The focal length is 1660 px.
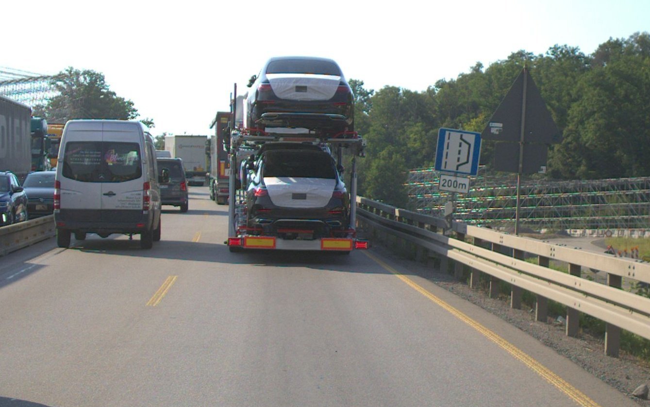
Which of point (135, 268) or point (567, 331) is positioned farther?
point (135, 268)

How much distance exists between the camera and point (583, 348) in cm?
1630

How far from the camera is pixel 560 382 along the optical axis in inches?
514

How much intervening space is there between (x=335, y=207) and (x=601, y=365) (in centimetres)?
1492

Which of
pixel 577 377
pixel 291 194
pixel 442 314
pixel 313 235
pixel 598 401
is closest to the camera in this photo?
pixel 598 401

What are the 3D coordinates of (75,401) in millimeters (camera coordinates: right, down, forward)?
(-1722, 1363, 11501)

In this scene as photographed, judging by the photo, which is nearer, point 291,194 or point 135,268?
point 135,268

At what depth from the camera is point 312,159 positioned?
30.7m

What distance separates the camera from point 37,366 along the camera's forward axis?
1368 cm

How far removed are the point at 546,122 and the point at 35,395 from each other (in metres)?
13.2

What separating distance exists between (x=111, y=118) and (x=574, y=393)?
21782mm

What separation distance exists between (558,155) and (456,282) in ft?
10.8

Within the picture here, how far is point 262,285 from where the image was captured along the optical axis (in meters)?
24.1

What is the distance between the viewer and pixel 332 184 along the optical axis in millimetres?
29391

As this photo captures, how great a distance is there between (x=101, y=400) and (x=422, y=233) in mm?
21626

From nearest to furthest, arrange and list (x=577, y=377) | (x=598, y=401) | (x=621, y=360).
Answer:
(x=598, y=401) → (x=577, y=377) → (x=621, y=360)

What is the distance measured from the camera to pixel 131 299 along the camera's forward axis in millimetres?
20870

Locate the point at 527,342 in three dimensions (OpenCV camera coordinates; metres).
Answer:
(1.99, 1.35, 16.32)

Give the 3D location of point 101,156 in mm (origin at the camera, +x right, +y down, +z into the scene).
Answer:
(-4391, -925, 32718)

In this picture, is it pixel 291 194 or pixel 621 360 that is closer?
pixel 621 360

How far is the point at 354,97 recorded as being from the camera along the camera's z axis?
29178 mm

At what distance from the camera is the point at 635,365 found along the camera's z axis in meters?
14.8

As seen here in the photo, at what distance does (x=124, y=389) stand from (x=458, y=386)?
2.55m
